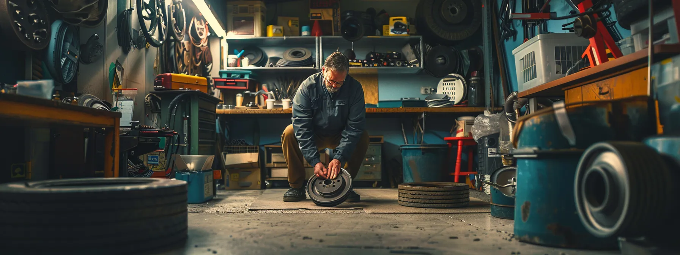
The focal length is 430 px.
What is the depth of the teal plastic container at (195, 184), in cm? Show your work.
Opposite edges: (174, 177), (213, 177)
True size ≈ 29.6 cm
Size in the image = 213 − 174 = 39 px
Distance = focal length × true size / size in the image = 430 × 29.6 / 39 = 326.4 cm
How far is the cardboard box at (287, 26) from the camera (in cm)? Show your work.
Opposite edges: (276, 24), (299, 24)
True size ≈ 31.3 cm
Size in the image = 299 − 276 = 23 px
Distance = focal length × true size / size in the image = 430 × 31.3 / 23 = 585.2 cm
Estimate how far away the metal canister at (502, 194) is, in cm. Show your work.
Opposite edges: (504, 166), (501, 218)
True size ≈ 29.8 cm
Size in the image = √((504 − 501)² + (218 − 166)²) = 52 px
Distance = focal length × true size / size in the image = 430 × 29.8 / 52 = 246.4 cm
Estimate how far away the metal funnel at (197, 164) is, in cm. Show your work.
Opposite edges: (174, 162), (212, 163)
True size ≈ 30.3 cm
Size in the image = √((212 − 174)² + (163 − 162)²) = 38 px
Distance = focal length × true size / size in the image = 430 × 30.3 / 38 = 342.9 cm
